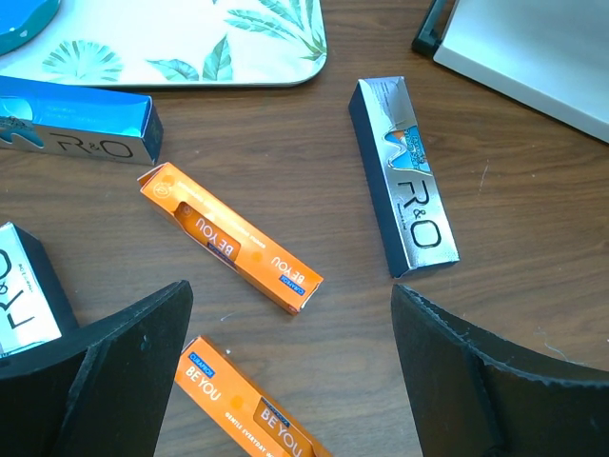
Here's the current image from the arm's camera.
distance from camera to the table @ <533, 239>: 36.8 cm.
relative depth pixel <495, 120> wrt pixel <410, 244>: 10.3 cm.
estimated 3D distance, the silver-faced carton @ <404, 181> to the table @ <533, 239>: 15.7 cm.
the blue carton @ <75, 128> z-depth: 28.9 cm.
